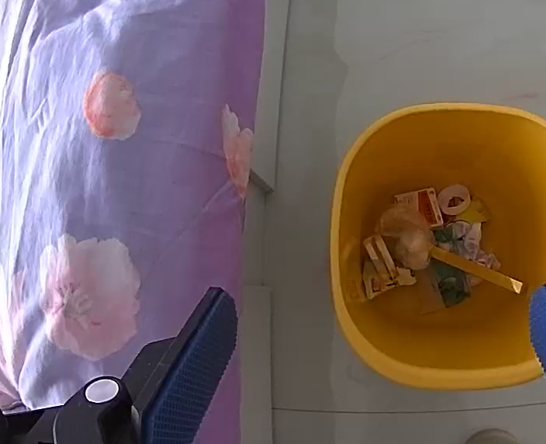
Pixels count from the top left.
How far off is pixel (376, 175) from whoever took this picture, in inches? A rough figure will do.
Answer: 17 in.
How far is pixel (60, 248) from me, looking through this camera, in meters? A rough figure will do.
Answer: 0.28 m.
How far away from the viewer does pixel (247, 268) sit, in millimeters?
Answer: 675 mm.
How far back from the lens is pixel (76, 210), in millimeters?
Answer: 279 mm.
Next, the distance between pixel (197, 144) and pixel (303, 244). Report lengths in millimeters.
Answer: 437 mm.
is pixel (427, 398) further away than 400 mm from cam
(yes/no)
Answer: Yes.
